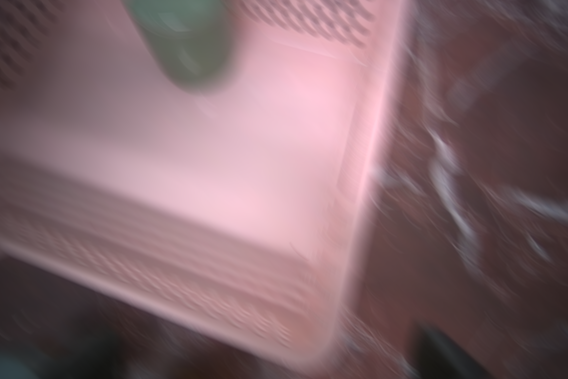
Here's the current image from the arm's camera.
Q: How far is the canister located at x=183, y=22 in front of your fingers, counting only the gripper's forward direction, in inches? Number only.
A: 7.1
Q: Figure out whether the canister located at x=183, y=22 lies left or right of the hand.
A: left
